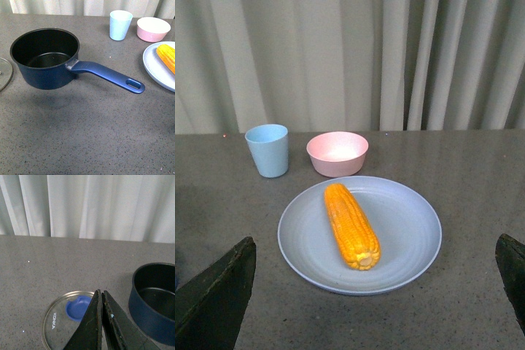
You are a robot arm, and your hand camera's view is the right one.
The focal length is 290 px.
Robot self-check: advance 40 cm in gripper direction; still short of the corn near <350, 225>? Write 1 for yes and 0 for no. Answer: 0
